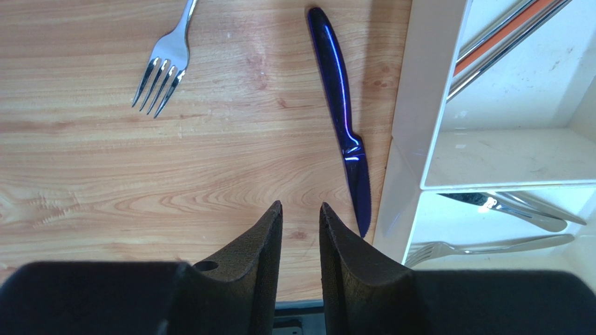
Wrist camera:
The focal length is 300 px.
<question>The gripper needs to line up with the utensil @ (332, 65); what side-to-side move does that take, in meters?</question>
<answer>right 0.02 meters</answer>
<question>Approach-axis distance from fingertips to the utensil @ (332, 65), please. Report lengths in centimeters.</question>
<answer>10 centimeters</answer>
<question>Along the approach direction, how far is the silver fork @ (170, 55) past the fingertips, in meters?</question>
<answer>0.11 meters</answer>
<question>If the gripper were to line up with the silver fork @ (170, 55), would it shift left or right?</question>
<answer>left</answer>
